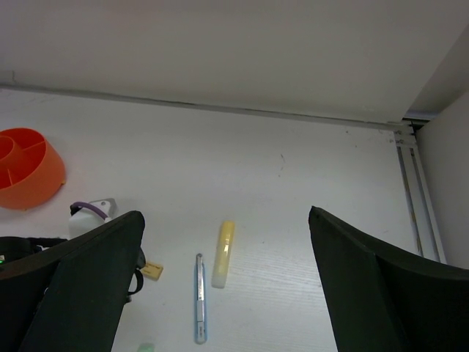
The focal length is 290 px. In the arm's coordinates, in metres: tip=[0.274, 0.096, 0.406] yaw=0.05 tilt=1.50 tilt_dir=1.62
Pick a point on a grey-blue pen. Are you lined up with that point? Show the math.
Grey-blue pen: pixel (201, 312)
Spot straight below the gripper: (236, 331)
Offset right in the picture ≈ -0.057 m
Offset up in the picture ≈ 0.028 m
Picture right, in the arm's axes = (cos(yaw), sin(yaw)) = (cos(0.05), sin(0.05)) = (0.999, 0.050)
Picture up, in the arm's axes = (-sin(yaw), cos(yaw)) = (-0.050, 0.999)
Move = offset right × picture right + offset up × picture up = -0.057 × (0.999, 0.050) + 0.028 × (-0.050, 0.999) = (-0.058, 0.025) m
Goal = tip + move = (0.274, 0.096) + (-0.058, 0.025) = (0.216, 0.121) m
Distance to move = √((-0.058)² + 0.025²) = 0.063 m
Lined up (within 0.02 m)? 0.063 ≥ 0.02, so no
